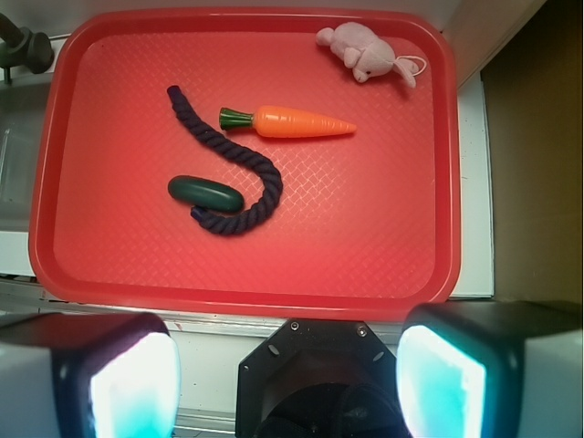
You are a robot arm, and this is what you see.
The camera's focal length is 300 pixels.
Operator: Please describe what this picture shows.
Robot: The picture shows a red tray holding a toy carrot, a dark twisted rope, a dark green oblong object and a pale pink plush toy, with part of a robotic gripper visible at the bottom.
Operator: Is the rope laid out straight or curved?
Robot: The rope is curved.
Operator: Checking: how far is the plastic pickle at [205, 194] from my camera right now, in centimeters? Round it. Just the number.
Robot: 28
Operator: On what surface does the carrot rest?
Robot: A red plastic tray.
